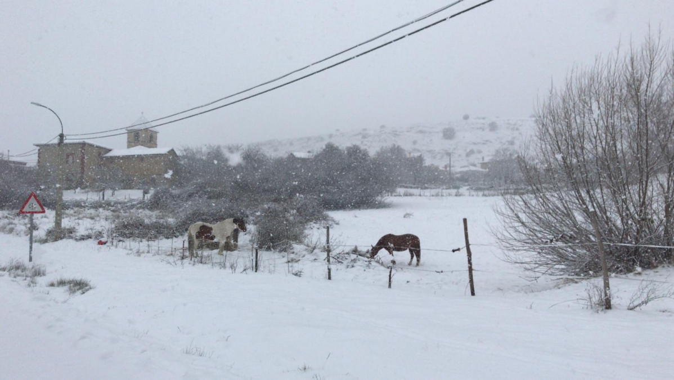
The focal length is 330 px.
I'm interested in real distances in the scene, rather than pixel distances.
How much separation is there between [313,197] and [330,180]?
8290 mm

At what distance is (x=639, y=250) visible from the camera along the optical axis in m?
7.34

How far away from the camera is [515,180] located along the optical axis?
9.16 m

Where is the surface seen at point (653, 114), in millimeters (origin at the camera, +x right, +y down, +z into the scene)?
(6475, -1554, 6812)

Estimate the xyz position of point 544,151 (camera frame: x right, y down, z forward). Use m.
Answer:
(5.04, -0.94, 8.08)

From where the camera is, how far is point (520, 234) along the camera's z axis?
901cm

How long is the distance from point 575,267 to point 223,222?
11611 millimetres

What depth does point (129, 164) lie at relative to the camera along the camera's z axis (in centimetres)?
4997

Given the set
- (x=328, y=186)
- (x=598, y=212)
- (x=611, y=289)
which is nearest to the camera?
(x=611, y=289)

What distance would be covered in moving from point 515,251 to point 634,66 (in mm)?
4967

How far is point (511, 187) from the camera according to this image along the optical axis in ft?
32.0

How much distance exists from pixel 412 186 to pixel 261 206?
4319cm

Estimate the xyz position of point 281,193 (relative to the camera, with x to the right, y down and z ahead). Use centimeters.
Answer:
(-503, 30, 2994)

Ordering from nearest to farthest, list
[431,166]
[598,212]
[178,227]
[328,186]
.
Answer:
[598,212], [178,227], [328,186], [431,166]

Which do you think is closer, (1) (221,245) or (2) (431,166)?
(1) (221,245)

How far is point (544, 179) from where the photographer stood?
26.9ft

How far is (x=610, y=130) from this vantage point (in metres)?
7.11

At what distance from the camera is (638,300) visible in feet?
18.4

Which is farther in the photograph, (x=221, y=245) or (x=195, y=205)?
(x=195, y=205)

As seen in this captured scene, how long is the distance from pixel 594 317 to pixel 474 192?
1698 inches

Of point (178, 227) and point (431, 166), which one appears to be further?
point (431, 166)

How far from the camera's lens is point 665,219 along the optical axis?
7031 millimetres

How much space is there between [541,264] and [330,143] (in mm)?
31681
